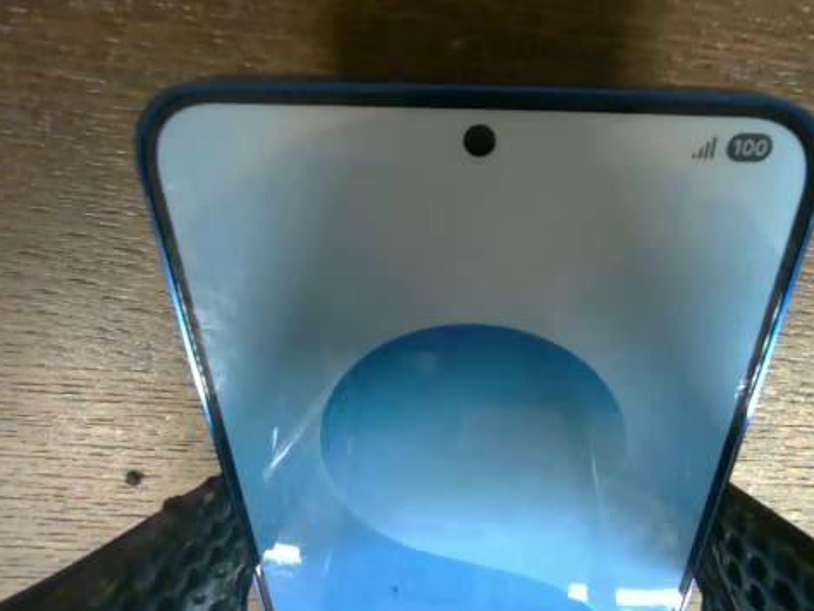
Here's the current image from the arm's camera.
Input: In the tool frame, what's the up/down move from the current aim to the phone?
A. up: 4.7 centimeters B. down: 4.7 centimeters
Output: A
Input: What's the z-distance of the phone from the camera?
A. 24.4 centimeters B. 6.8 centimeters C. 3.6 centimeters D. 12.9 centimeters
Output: B
